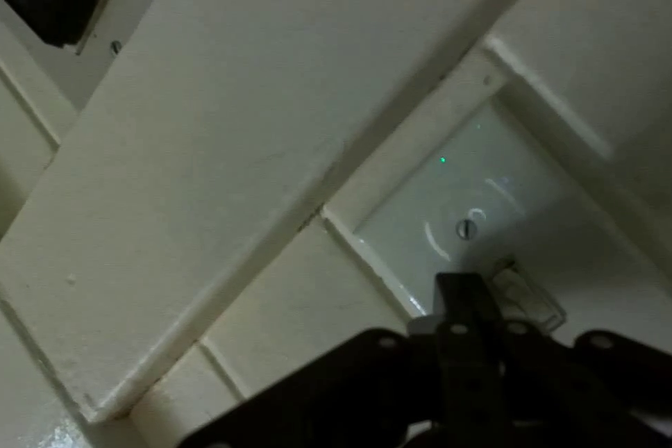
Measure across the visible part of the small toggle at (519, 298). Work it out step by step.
Physical span: about 2.5 cm
Edge pixels: (494, 273), (552, 331)
Apparent span = sqrt((552 - 494)^2 + (331 - 273)^2) = 82 px
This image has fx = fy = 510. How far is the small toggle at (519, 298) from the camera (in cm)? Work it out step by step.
Distance = focal length * physical span / apparent span = 510 * 2.5 / 82 = 15.5 cm
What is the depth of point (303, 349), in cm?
20.4
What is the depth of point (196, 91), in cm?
18.9
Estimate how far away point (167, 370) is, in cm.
23.1
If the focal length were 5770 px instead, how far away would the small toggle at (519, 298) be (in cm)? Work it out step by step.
Distance = focal length * physical span / apparent span = 5770 * 2.5 / 82 = 175.9 cm
